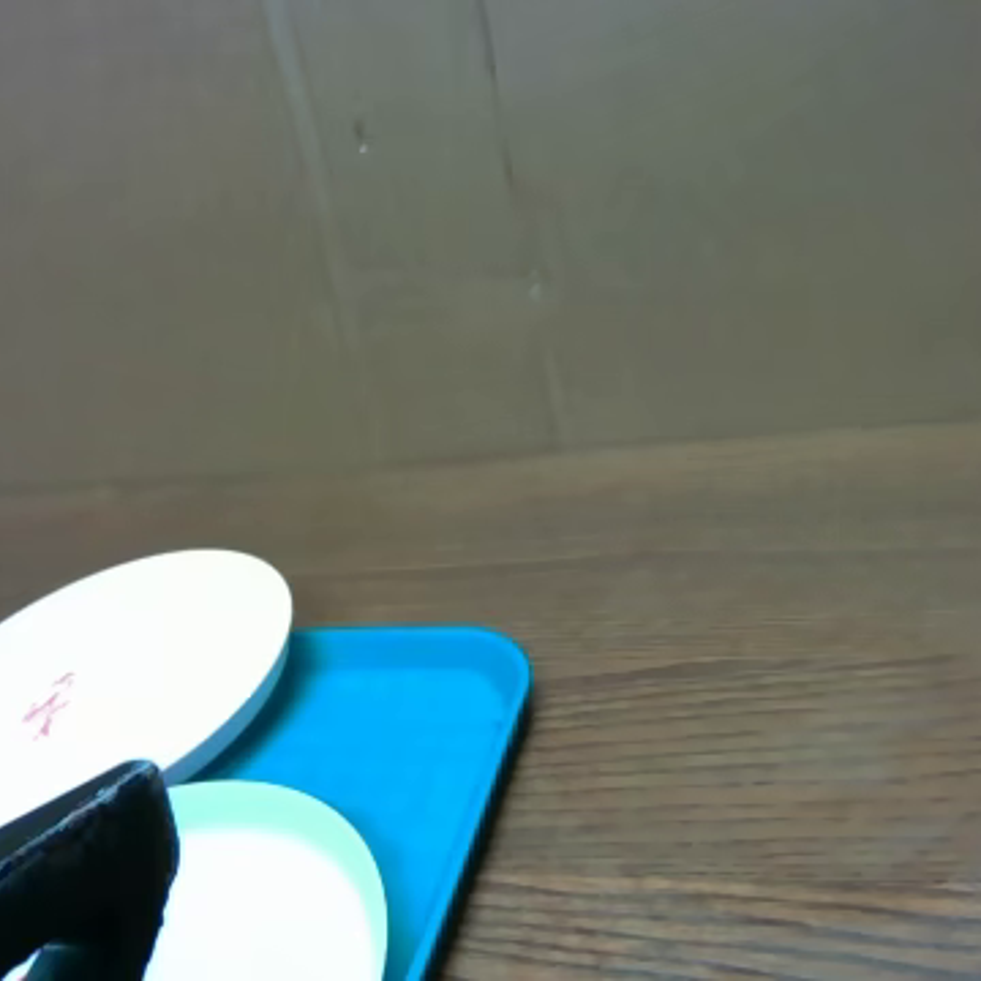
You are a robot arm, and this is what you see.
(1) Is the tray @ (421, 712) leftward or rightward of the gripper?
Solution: Left.
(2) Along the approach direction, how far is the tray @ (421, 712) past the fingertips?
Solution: 246 mm.
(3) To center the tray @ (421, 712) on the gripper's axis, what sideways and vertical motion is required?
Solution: 78 mm to the left, 185 mm down.
